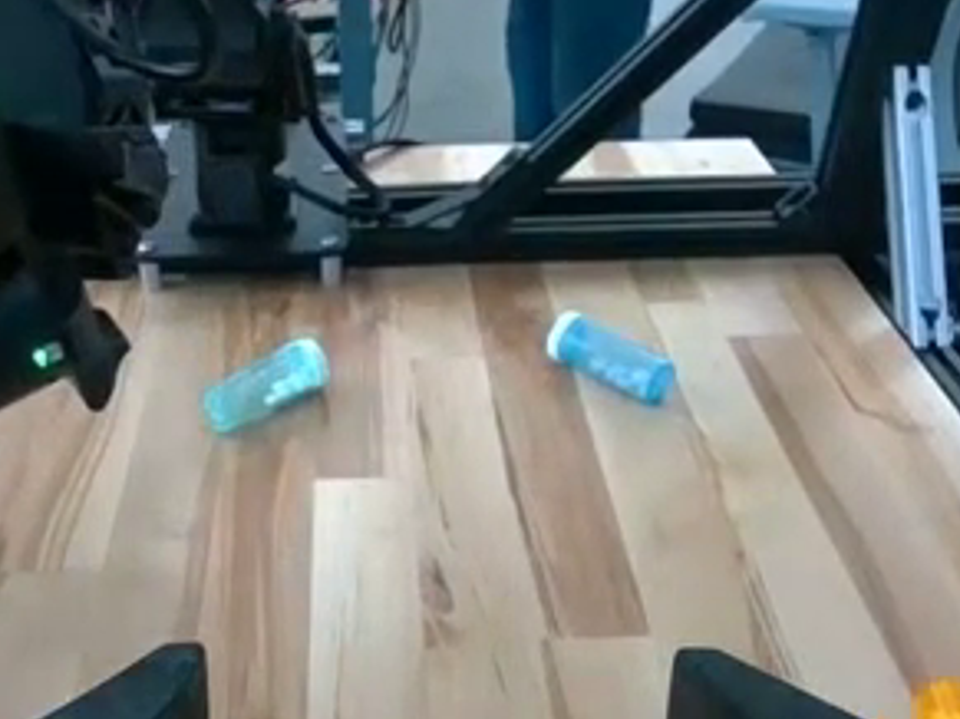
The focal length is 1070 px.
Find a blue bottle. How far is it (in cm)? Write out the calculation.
Position in the image: (588, 344)
Opposite edges: (552, 328), (667, 386)
Apparent size = √((667 - 552)² + (386 - 328)²) = 129 px
Real size ≈ 6.6 cm
Depth = focal length × real size / apparent size = 1070 × 6.6 / 129 = 54.7 cm
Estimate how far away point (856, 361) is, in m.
0.55
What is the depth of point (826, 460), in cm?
49.1
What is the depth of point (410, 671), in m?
0.40
